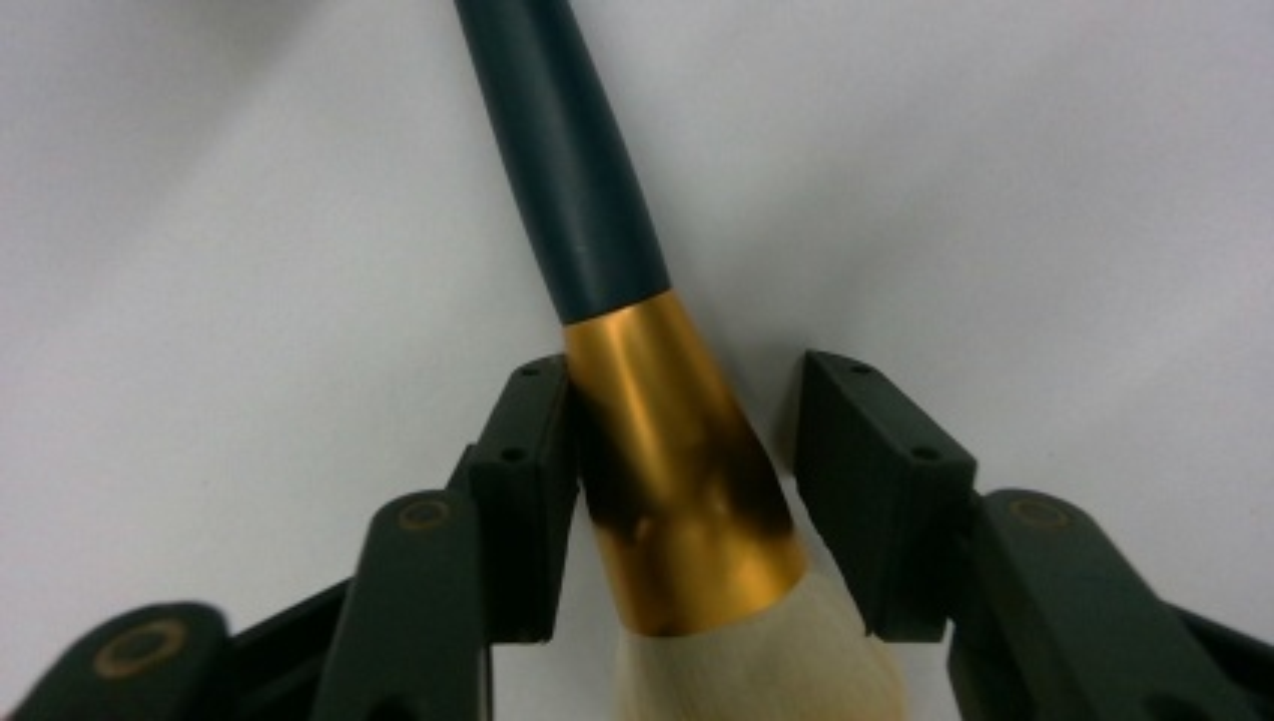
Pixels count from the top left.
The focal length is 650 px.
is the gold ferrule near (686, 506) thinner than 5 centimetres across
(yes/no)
yes
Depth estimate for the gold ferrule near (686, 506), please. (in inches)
3.1 inches
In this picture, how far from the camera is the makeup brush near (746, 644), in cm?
8.0 centimetres
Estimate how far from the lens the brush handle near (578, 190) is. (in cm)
7.6 centimetres
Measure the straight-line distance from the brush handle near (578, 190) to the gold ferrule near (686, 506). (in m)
0.039 metres
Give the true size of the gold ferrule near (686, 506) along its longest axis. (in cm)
4.1 centimetres
